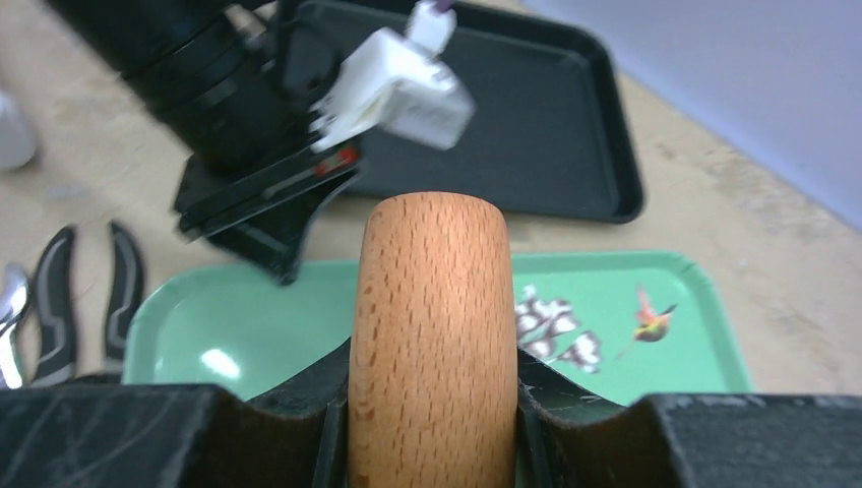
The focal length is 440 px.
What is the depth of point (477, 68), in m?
0.45
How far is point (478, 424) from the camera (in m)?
0.08
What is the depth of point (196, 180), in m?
0.22
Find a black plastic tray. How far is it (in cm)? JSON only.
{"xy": [540, 158], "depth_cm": 41.8}
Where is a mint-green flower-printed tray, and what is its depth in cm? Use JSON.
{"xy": [620, 312], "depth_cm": 37.0}
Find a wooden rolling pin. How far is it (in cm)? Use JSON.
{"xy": [432, 397], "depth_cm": 7.8}
